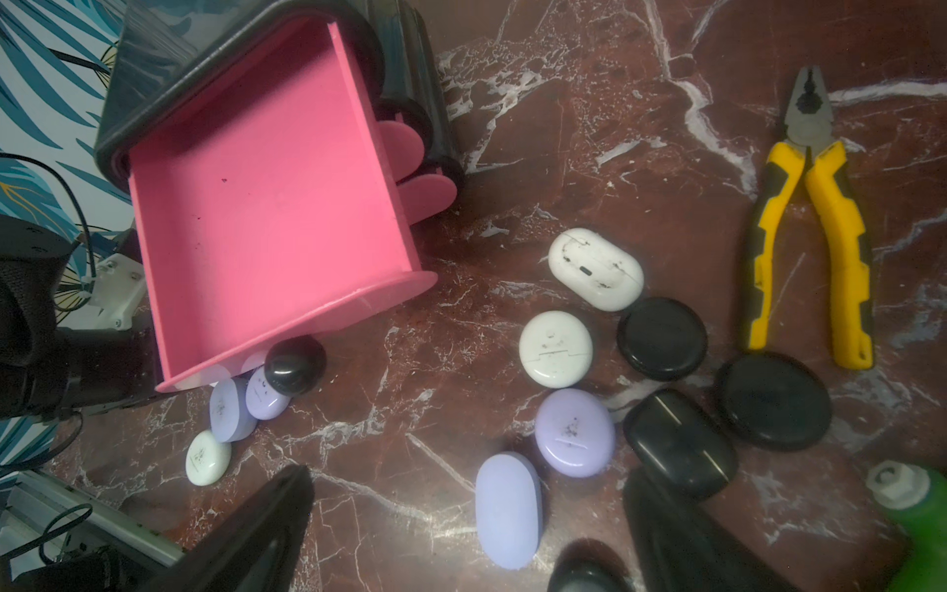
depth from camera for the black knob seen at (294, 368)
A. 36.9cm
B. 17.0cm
B.
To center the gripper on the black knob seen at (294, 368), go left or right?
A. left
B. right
A.
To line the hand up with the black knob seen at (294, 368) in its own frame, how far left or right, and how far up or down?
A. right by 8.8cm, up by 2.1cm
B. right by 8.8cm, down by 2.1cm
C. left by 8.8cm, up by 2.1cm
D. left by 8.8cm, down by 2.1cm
D.
